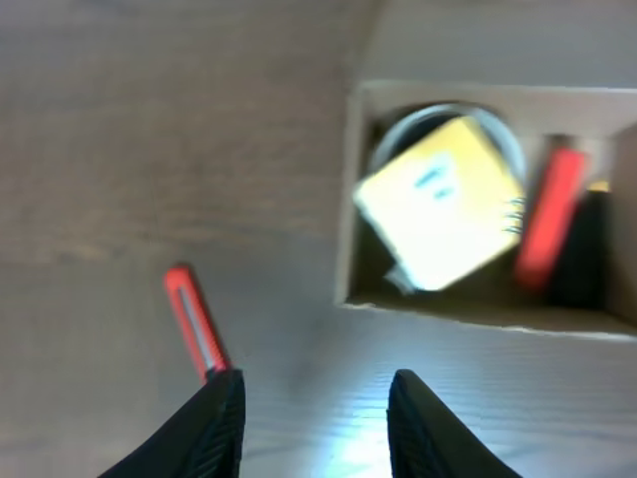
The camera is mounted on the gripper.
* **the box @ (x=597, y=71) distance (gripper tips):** 24.8 cm
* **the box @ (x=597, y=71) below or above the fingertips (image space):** above
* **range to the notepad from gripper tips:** 17.9 cm
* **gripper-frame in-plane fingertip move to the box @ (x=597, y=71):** right: 15.8 cm; up: 5.2 cm
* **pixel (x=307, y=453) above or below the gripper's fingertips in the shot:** below
